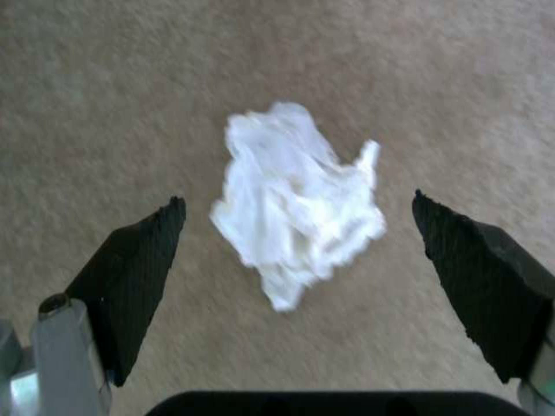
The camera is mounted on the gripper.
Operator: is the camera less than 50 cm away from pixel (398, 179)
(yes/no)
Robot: yes
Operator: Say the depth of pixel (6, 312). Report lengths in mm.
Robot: around 170 mm
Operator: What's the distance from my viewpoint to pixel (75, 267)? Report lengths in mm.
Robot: around 175 mm
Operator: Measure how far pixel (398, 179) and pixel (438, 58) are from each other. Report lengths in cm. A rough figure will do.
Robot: around 8 cm
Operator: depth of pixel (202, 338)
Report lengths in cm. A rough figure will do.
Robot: around 18 cm
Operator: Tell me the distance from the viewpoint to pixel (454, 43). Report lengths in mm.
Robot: around 207 mm
